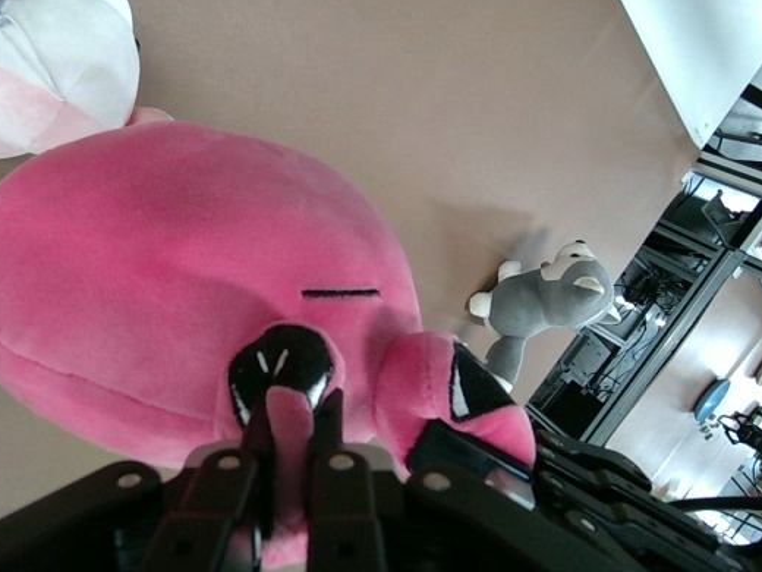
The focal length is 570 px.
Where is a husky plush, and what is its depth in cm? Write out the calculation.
Position in the image: (566, 294)
Edges: (497, 332), (601, 266)
Apparent size = √((601 − 497)² + (332 − 266)²) = 123 px
Real size ≈ 18.7 cm
Distance from the camera = focal length × real size ÷ apparent size = 570 × 18.7 ÷ 123 = 86.7 cm
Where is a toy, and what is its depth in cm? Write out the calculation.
Position in the image: (164, 277)
Edges: (8, 176), (427, 448)
Apparent size = √((427 − 8)² + (448 − 176)²) = 500 px
Real size ≈ 17.2 cm
Distance from the camera = focal length × real size ÷ apparent size = 570 × 17.2 ÷ 500 = 19.6 cm
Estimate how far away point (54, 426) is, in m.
0.577
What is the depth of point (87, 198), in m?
0.187
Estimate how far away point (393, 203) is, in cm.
71.3
